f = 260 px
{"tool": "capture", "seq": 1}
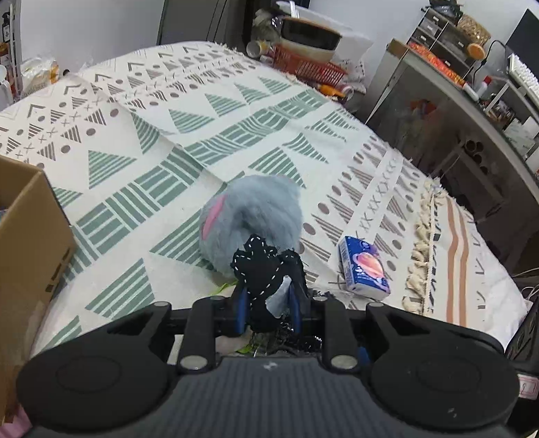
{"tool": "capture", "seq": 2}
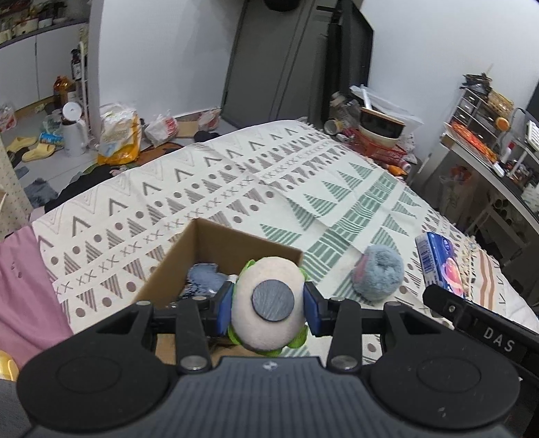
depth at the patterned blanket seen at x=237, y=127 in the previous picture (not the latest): 14.7 inches
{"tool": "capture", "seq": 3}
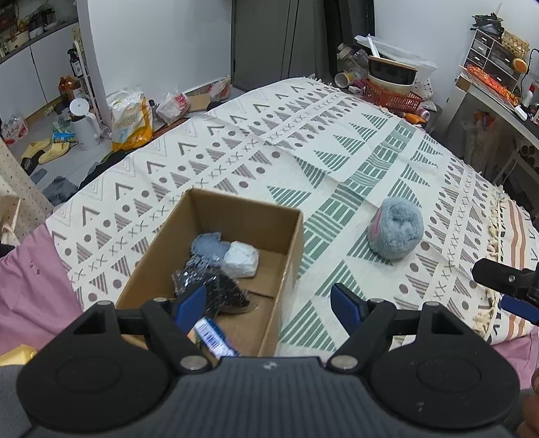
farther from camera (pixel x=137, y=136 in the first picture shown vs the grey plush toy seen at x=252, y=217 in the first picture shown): pixel x=137, y=136 in the first picture shown
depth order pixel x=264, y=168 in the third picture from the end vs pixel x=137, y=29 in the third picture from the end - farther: pixel x=137, y=29 in the third picture from the end
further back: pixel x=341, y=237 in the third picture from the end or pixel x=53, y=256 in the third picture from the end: pixel x=341, y=237 in the third picture from the end
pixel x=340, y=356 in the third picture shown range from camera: 2.4 inches
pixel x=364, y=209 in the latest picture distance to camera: 16.3 inches
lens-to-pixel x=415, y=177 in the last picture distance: 18.9 inches
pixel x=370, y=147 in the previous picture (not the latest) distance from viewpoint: 29.7 inches
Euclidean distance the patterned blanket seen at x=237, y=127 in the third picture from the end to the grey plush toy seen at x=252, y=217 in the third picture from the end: 9.5 inches
